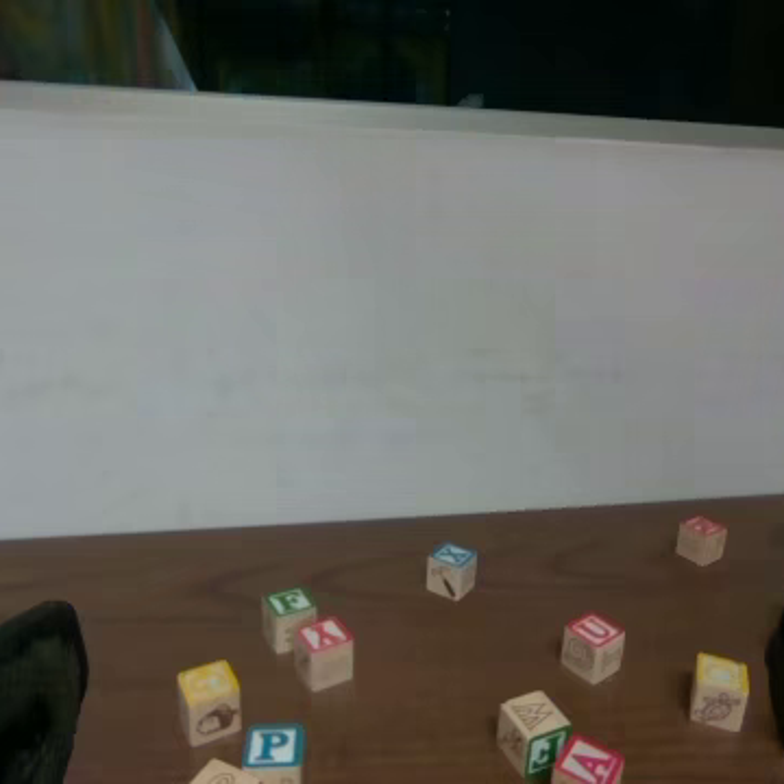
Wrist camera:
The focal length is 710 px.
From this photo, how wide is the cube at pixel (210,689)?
3.2 cm

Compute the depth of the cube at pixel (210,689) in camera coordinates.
41.0 cm

